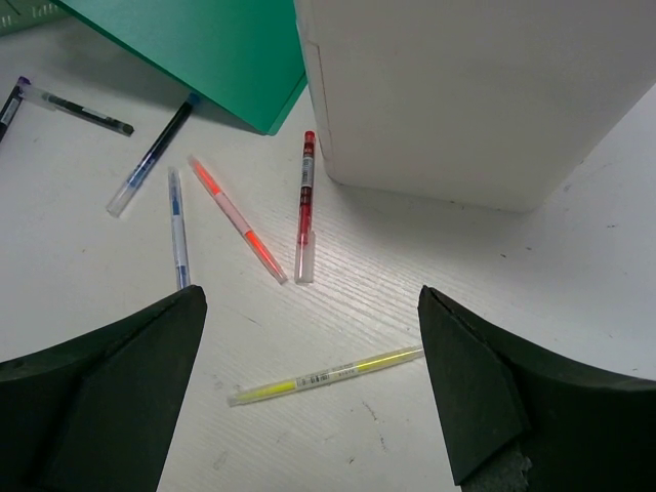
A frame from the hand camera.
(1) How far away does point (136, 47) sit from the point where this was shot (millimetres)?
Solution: Seen from the camera, point (136, 47) lies at a depth of 346mm.
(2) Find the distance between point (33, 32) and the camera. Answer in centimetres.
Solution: The estimated depth of point (33, 32) from the camera is 45.7cm.
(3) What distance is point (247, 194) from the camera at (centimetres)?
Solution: From where the picture was taken, point (247, 194) is about 36.3cm away.
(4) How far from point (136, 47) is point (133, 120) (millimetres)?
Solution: The direct distance between point (133, 120) and point (136, 47) works out to 78mm.
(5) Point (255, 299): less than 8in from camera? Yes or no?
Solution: No.
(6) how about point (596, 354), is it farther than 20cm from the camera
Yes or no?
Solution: Yes.
